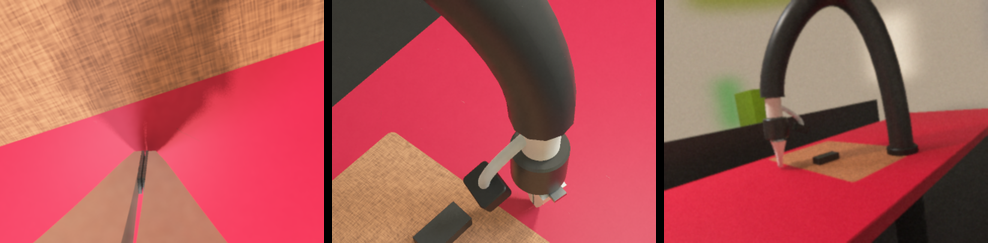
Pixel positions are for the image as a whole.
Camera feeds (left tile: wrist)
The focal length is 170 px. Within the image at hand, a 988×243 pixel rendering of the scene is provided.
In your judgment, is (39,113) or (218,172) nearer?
(39,113)

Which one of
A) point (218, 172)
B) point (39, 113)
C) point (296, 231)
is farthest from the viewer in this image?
point (296, 231)

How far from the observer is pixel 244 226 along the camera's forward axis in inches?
6.16

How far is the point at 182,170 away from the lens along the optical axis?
128 mm

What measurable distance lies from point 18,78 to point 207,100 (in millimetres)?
112

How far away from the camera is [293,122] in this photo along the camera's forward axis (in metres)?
0.11

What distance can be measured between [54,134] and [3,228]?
126mm

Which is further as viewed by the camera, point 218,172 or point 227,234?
point 227,234

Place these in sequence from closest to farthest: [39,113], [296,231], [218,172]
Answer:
[39,113], [218,172], [296,231]

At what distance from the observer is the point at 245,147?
120mm

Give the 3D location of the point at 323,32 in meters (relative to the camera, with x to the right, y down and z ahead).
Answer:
(0.083, -0.046, 0.089)

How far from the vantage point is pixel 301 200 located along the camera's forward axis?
142 millimetres

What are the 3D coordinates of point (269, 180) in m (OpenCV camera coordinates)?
(0.082, 0.045, 0.133)

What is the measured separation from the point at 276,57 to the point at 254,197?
10.8 cm

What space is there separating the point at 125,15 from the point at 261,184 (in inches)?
5.83

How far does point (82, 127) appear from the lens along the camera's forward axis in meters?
0.11

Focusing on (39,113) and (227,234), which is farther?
(227,234)

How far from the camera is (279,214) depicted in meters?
0.15

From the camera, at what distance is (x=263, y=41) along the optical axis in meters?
0.09

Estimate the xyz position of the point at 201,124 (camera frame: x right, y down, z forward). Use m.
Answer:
(0.026, 0.002, 0.112)

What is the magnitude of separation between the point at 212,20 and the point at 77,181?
14.2 cm

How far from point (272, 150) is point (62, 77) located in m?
0.14

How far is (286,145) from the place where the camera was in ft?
0.39
